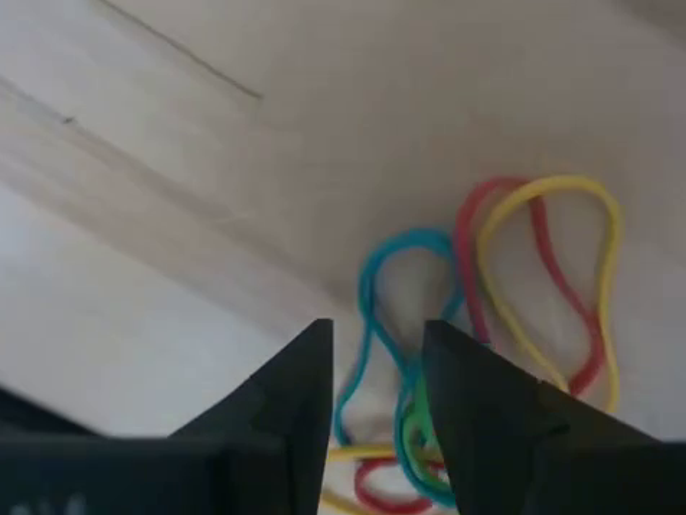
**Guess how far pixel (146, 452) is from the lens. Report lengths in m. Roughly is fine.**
I'd say 0.03 m.

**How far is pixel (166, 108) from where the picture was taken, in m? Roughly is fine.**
I'd estimate 0.09 m.

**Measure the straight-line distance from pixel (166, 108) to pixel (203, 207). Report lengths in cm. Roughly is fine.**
Looks like 2 cm.

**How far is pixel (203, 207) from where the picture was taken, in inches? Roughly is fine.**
Pixel (203, 207) sits about 4 in away.

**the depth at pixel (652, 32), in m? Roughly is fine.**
Looks like 0.08 m.

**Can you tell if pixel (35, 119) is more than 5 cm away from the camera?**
Yes

